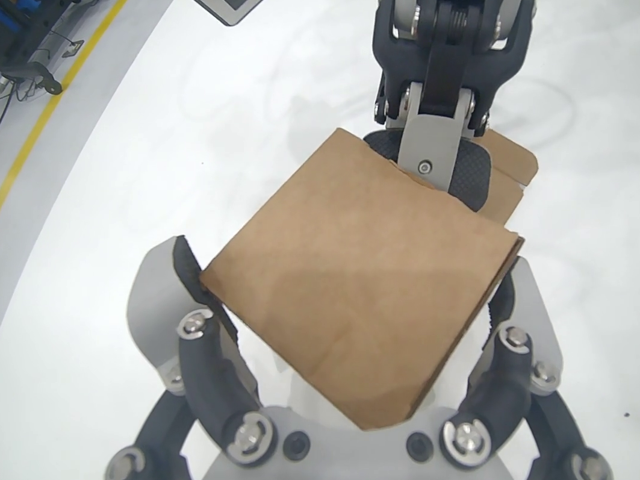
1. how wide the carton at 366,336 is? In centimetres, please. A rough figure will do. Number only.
8
